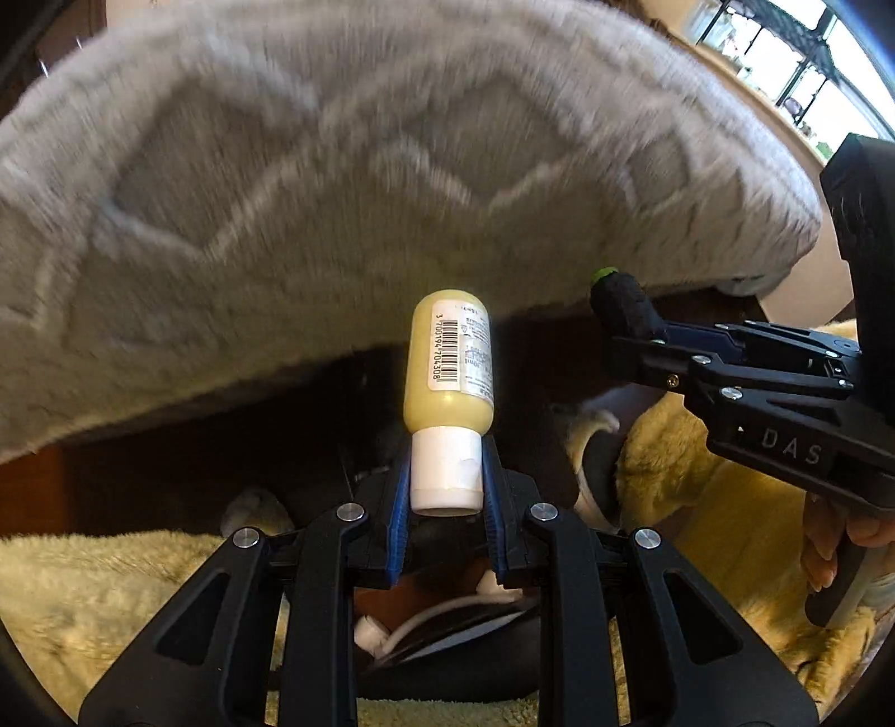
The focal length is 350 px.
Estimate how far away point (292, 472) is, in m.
0.394
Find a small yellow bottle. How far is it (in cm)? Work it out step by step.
Location: (448, 392)
Endpoints: (404, 403), (493, 403)
Span in the image = 493 - 404 = 89 px
True span ≈ 2.7 cm
Distance = focal length × true span / span in the image = 350 × 2.7 / 89 = 10.6 cm
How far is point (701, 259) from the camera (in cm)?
23.9
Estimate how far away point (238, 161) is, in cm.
7.4
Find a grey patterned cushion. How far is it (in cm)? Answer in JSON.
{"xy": [240, 190], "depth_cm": 8.0}
